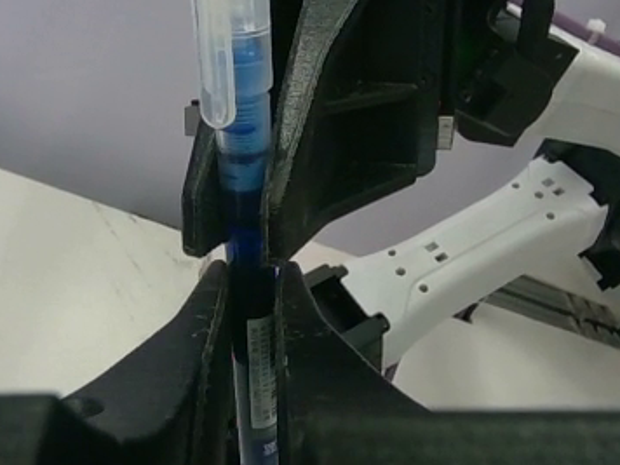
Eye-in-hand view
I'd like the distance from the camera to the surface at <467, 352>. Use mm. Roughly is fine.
748

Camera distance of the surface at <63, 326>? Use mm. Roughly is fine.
520

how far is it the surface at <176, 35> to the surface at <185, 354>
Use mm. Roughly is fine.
584

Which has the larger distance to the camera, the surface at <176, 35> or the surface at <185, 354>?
surface at <176, 35>

